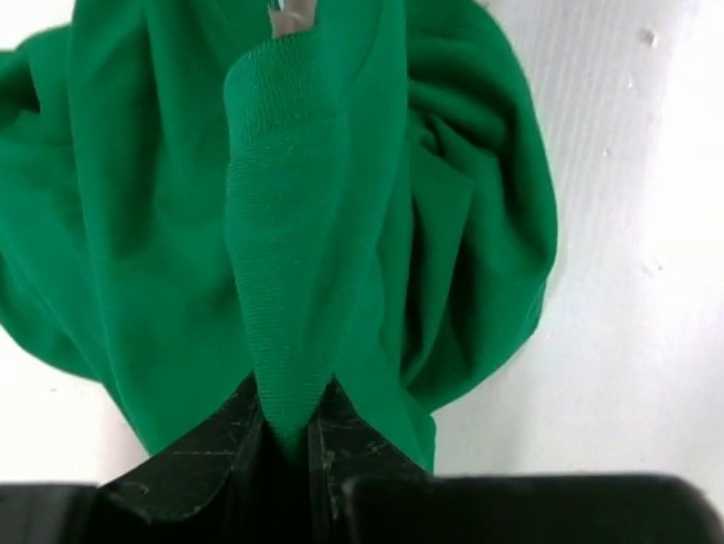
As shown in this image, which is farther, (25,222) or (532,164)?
(25,222)

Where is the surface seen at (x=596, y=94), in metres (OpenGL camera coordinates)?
(0.089, 0.067, -0.240)

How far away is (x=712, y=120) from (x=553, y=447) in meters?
0.14

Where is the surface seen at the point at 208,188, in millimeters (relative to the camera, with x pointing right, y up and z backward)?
(-54, 29, -212)

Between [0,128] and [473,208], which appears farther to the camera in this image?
[0,128]

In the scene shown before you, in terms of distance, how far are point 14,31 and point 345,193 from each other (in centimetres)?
25.6

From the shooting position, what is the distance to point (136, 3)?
0.720 ft

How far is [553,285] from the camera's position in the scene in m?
0.25

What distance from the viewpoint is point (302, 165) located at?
0.12 metres

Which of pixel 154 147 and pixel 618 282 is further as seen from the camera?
pixel 618 282

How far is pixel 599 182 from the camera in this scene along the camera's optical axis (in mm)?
242

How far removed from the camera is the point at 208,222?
0.692ft

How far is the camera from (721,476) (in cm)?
24.1

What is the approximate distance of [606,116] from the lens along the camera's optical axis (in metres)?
0.24

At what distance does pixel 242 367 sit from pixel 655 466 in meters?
0.17

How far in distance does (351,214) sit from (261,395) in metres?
0.04

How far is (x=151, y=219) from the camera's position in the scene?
0.22 meters

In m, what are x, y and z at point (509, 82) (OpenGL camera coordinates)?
(0.050, 0.065, -0.216)

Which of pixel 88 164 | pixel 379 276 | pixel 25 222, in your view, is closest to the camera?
pixel 379 276

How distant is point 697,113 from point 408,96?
107 millimetres

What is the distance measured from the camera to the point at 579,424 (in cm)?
25.0

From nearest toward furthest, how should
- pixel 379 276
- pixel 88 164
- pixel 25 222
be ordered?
pixel 379 276
pixel 88 164
pixel 25 222

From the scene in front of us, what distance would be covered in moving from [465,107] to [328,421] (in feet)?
0.50
